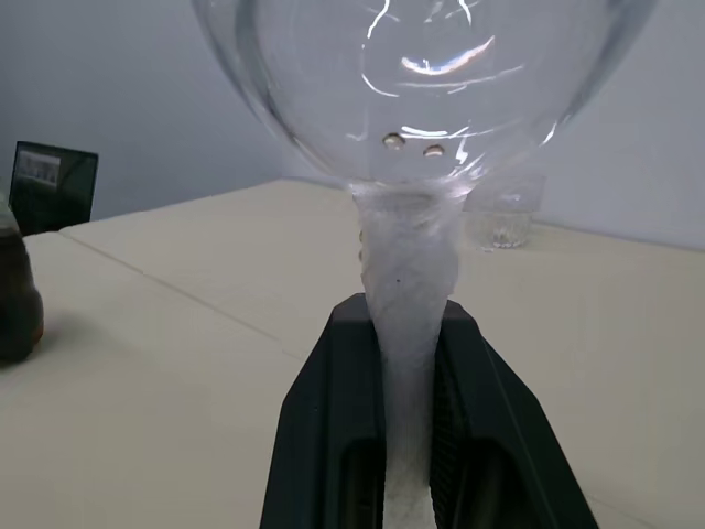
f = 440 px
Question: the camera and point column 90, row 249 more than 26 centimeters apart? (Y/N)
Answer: Y

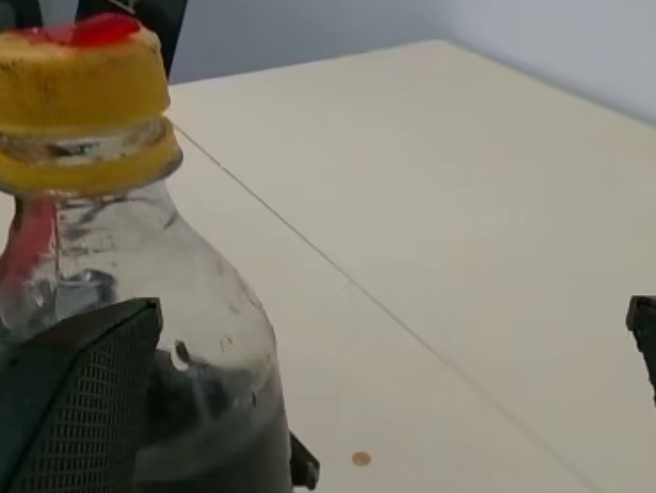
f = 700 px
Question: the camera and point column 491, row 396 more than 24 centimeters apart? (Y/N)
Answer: Y

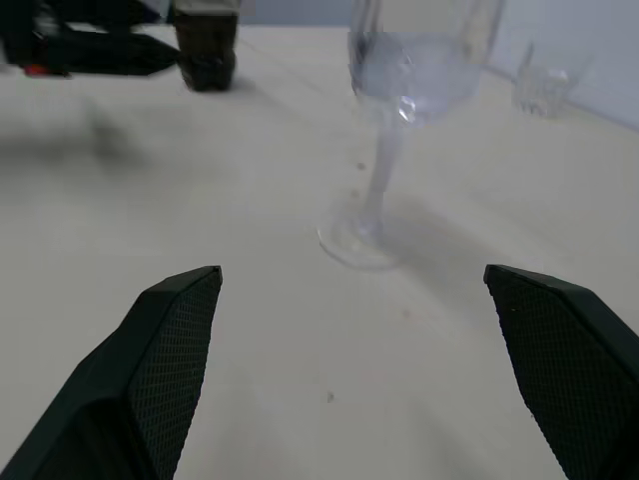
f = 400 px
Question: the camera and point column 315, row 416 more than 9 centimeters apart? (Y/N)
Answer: Y

